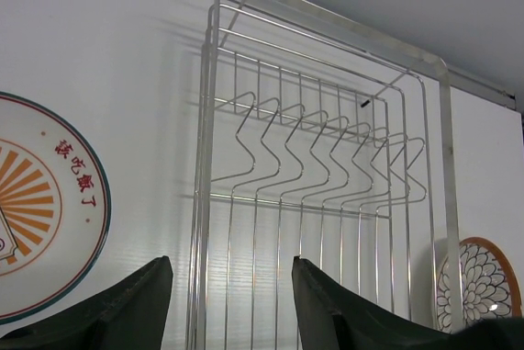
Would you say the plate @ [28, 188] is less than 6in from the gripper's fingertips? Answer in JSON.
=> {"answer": false}
